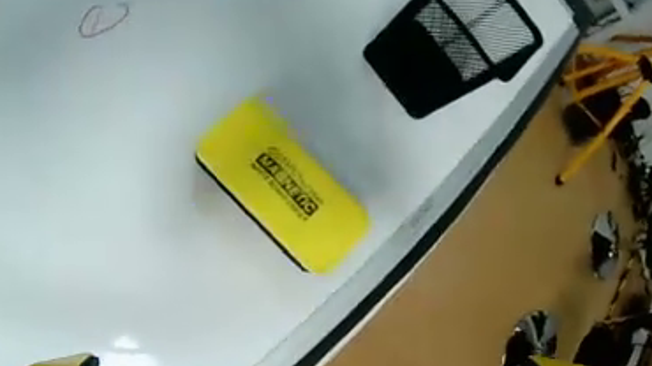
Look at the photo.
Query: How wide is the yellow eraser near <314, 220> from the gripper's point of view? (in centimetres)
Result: 5.0 cm.
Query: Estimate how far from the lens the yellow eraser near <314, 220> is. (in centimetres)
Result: 21.8 cm.
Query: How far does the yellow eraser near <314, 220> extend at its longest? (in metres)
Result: 0.109 m.
